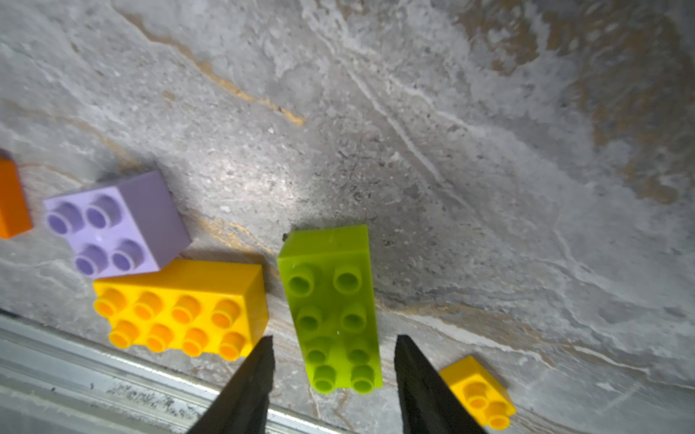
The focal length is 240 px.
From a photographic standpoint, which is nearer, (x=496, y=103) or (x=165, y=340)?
(x=496, y=103)

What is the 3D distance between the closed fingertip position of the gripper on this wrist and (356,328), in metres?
0.02

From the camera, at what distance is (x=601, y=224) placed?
0.09 meters

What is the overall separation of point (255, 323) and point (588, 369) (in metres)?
0.16

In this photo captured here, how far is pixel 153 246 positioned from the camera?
3.52 inches

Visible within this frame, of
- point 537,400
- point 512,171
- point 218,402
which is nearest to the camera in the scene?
point 218,402

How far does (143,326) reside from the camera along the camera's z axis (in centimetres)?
10.3

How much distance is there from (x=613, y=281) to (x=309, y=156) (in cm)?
12.9

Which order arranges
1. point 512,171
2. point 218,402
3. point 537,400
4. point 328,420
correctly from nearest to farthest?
point 218,402 → point 512,171 → point 537,400 → point 328,420

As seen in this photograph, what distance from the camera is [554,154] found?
0.270ft

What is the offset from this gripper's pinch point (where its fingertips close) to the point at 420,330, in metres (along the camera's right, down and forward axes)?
(0.038, 0.001, 0.019)

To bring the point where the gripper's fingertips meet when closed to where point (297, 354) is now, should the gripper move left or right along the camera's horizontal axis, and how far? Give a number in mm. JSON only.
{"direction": "left", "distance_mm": 22}

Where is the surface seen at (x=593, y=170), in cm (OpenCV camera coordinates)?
(8.8, -1.3, 8.3)

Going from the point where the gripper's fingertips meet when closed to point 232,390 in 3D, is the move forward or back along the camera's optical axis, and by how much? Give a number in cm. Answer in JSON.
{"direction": "back", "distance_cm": 2.8}

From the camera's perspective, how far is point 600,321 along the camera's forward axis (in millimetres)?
105

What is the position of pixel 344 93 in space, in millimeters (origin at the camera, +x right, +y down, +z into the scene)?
(2, -37, 80)

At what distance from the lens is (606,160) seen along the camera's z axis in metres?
0.08

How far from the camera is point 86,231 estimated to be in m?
0.09

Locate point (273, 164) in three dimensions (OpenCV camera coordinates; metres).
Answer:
(-0.024, -0.017, 0.091)

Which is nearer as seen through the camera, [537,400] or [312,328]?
[312,328]

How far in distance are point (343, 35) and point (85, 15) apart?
3.30 inches

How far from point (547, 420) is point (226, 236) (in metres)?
0.19

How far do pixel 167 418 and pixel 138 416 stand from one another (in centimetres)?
2.0

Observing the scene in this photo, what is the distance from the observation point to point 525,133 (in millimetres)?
80

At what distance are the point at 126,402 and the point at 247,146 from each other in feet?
0.61

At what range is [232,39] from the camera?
0.08m
